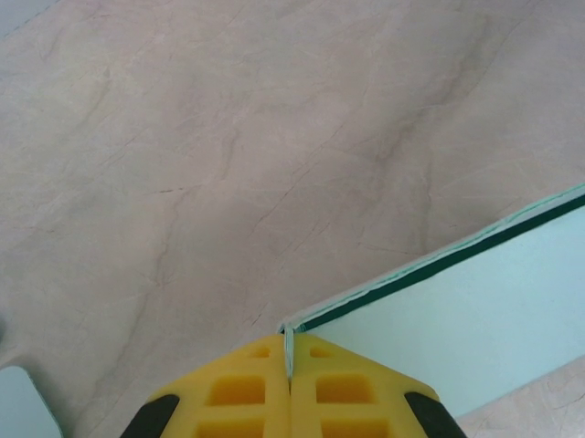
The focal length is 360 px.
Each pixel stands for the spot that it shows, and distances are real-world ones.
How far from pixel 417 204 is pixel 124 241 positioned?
0.203 meters

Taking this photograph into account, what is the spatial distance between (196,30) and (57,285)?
0.237 metres

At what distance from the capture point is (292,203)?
24.7cm

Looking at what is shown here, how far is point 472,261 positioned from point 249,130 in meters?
0.201

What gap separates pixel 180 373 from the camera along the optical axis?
8.61 inches

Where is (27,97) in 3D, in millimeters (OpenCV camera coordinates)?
(-230, -109, 315)

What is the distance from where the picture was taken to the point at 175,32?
31.7 centimetres

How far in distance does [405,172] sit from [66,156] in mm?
262

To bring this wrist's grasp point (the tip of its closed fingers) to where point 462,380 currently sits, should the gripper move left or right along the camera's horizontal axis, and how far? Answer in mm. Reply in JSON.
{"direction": "right", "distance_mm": 49}

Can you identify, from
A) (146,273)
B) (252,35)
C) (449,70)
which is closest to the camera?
(146,273)

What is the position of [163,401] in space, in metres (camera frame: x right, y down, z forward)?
(-0.021, 0.031, 0.061)

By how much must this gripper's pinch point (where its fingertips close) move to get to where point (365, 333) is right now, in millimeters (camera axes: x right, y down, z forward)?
(22, -2, 13)

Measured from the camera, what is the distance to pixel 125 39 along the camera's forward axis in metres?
0.322

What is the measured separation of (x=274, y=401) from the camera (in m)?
0.061

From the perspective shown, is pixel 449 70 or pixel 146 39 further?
pixel 146 39

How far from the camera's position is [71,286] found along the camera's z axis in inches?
9.76

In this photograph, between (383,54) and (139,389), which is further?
(383,54)

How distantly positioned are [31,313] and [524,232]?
291 millimetres

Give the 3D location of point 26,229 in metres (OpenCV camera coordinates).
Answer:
(-0.198, 0.007, 0.269)

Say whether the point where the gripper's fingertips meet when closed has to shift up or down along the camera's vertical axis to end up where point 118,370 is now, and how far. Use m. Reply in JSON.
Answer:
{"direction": "down", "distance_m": 0.060}

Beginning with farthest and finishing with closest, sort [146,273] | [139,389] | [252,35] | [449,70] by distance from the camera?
[252,35] → [449,70] → [146,273] → [139,389]

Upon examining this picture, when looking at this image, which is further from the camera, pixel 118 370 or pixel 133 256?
pixel 133 256

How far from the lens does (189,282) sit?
23.8 centimetres

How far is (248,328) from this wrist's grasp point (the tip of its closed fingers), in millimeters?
136

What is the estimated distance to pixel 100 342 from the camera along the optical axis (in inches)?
9.13

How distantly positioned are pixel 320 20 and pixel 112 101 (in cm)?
18.7

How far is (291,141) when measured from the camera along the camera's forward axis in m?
0.263
